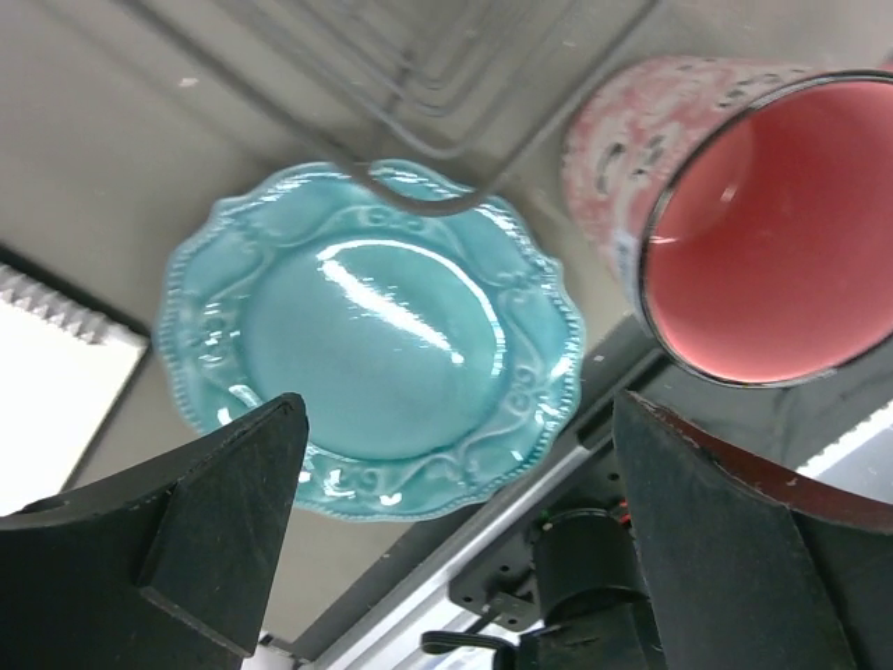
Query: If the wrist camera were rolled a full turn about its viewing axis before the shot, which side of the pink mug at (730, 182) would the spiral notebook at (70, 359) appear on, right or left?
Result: left
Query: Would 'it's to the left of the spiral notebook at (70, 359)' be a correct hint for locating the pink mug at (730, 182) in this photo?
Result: no
